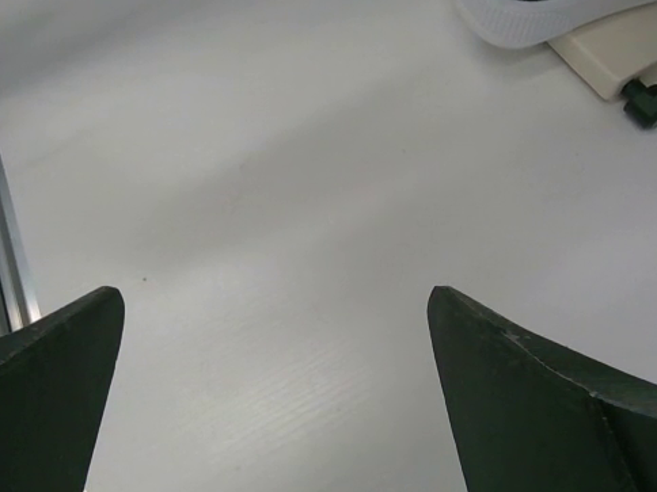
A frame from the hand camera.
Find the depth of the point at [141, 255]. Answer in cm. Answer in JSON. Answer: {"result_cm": 40.9}
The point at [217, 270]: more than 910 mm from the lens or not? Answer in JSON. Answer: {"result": false}
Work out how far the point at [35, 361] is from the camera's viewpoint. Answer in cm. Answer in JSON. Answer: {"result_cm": 9.4}
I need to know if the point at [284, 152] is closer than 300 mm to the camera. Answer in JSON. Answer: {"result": false}
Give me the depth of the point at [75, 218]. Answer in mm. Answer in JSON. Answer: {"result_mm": 428}
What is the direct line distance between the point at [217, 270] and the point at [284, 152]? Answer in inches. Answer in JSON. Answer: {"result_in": 4.3}
